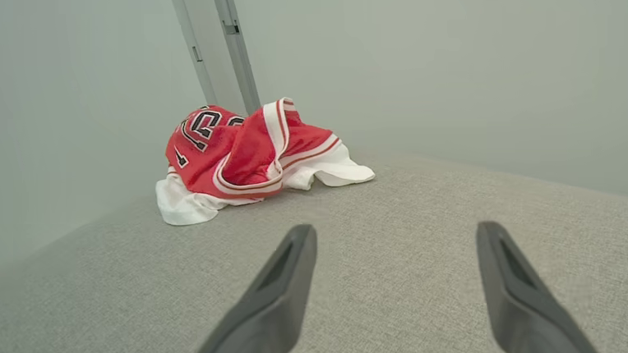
- the spot at pixel (317,321)/the spot at pixel (91,341) closer to camera: spot at pixel (317,321)
- how much farther the spot at pixel (47,332) is than the spot at pixel (348,293) (cm): 5.7
- Euclidean the spot at pixel (91,341)–the spot at pixel (317,321) (cm): 17.9
- estimated depth of the spot at pixel (615,28) (cm): 51.6
- the spot at pixel (152,238) depth (from camera) (cm): 43.4
